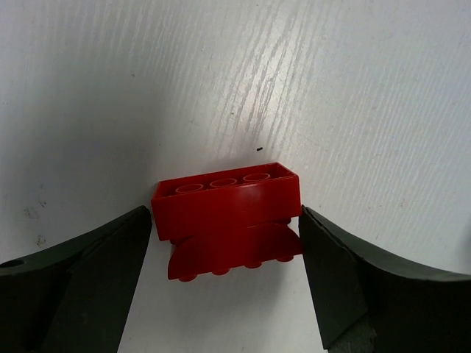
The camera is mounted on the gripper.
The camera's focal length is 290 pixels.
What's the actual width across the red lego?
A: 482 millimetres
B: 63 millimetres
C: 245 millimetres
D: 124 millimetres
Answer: B
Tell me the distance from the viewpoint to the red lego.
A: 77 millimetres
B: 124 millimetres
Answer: B
